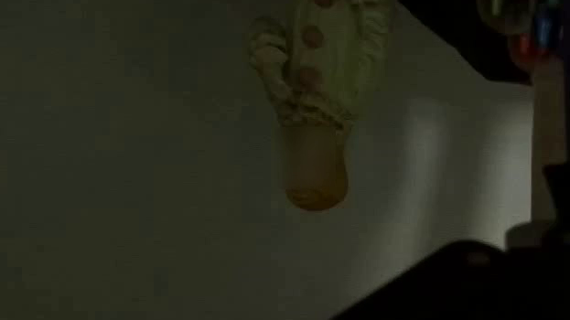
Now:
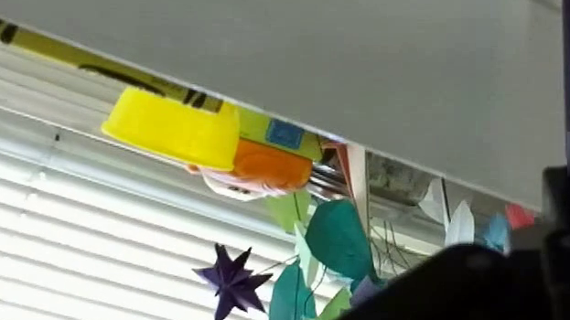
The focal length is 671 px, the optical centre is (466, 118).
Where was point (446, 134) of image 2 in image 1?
out of view
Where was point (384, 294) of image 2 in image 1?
on the gripper
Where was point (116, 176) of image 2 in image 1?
out of view
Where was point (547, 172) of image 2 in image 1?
on the gripper
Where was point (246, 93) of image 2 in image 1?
out of view
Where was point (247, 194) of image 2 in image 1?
out of view
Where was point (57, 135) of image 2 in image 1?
out of view
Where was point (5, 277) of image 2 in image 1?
out of view
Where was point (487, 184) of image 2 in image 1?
out of view
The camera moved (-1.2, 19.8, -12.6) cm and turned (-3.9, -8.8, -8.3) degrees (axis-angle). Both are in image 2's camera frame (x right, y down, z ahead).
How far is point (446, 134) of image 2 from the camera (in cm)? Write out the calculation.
Match in image 1: out of view, so can't triangulate
Depth by eye ≈ 20.3 cm
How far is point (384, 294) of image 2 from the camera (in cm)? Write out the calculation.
Match in image 1: it moves with the camera, so can't triangulate
Depth by eye ≈ 10.9 cm
